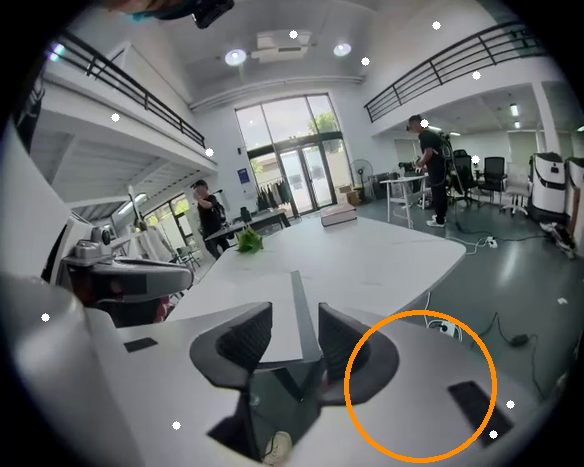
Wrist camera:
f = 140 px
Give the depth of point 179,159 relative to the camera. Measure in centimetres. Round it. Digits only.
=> 201
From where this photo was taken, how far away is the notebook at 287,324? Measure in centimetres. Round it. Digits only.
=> 20
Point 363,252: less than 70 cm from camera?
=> yep
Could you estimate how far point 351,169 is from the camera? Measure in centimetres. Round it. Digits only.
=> 463
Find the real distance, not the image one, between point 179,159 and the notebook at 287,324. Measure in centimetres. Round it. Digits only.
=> 332
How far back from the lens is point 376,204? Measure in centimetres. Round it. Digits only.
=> 376
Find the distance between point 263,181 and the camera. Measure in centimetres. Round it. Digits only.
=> 432
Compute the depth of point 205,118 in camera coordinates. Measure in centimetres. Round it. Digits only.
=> 321
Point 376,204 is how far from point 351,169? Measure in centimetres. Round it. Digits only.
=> 180
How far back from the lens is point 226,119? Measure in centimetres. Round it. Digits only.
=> 341
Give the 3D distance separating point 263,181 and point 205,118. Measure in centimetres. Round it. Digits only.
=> 301
